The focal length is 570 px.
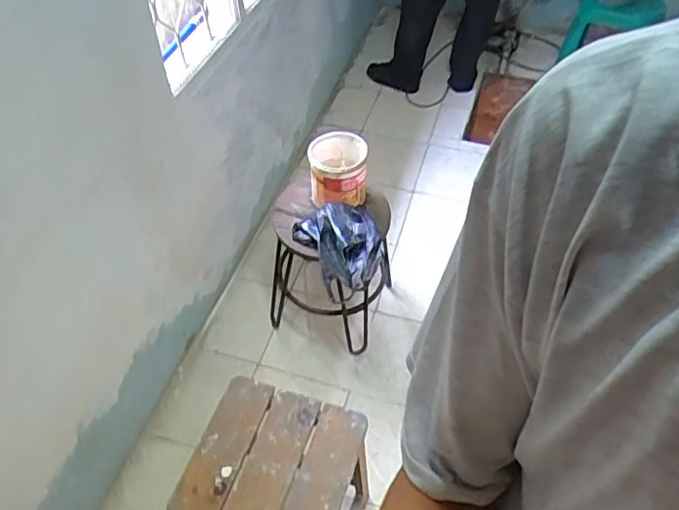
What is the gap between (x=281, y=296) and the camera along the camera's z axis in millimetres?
1793

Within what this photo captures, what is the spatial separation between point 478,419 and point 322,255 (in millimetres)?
1157

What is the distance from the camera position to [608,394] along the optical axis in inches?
9.90

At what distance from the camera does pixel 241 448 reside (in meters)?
1.114

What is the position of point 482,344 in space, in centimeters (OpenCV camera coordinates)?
(8.3, 5.2, 33.2)

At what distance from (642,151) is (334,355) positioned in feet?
5.509

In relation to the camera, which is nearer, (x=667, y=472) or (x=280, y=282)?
(x=667, y=472)

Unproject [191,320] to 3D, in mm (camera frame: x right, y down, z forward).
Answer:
(-462, 205, 1783)

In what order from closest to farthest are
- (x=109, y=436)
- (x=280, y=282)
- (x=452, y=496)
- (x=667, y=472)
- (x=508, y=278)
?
(x=667, y=472)
(x=508, y=278)
(x=452, y=496)
(x=109, y=436)
(x=280, y=282)

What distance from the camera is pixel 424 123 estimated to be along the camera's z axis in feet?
9.347

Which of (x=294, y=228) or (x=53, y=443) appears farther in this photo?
(x=294, y=228)

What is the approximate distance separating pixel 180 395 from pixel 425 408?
1.456m

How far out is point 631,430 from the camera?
0.246 m

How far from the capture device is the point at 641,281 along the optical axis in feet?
0.758

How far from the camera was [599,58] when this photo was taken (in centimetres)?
24.4

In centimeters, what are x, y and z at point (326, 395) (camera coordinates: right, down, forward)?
(-4.0, 43.1, 175.5)

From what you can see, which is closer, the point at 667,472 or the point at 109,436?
the point at 667,472

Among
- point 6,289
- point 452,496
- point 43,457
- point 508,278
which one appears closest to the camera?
point 508,278

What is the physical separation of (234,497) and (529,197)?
89.6 cm

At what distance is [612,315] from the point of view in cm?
24.4

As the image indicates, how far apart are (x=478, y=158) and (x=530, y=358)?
2.535 meters

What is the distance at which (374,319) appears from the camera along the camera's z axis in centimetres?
189.9

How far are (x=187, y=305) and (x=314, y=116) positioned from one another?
1376 millimetres
